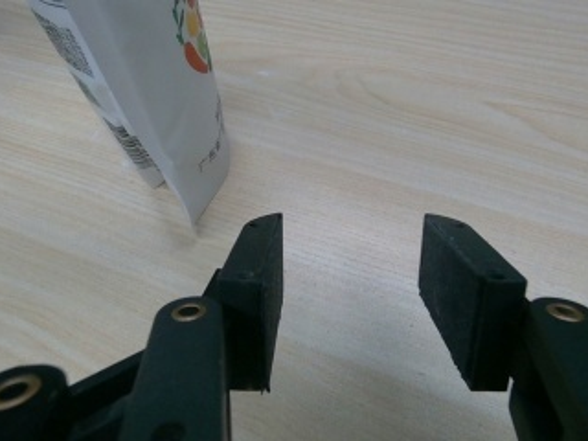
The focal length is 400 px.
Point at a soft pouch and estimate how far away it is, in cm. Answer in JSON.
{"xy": [146, 83], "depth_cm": 11.5}
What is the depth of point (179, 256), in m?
0.159
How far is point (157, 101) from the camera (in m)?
0.122
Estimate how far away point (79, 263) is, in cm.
15.8
